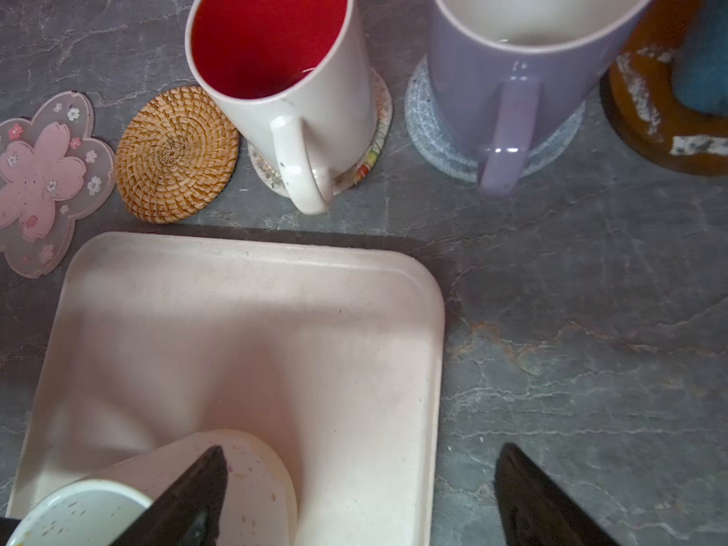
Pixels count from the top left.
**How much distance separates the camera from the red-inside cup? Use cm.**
approx. 18.7 cm

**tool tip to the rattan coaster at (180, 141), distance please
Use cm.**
approx. 25.7 cm

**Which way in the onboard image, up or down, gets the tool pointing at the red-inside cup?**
up

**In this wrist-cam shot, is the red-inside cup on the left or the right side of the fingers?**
left

